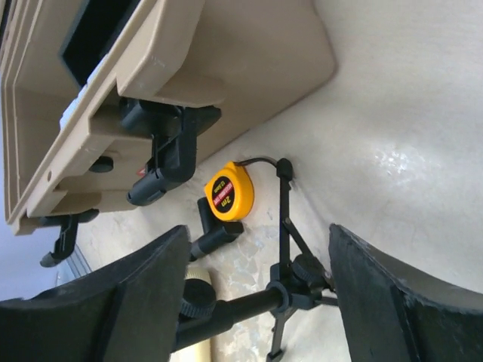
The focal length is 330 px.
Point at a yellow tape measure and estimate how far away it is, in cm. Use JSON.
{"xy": [229, 188], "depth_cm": 34.8}
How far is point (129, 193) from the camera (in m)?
0.213
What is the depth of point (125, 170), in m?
0.352
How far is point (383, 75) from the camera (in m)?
0.249
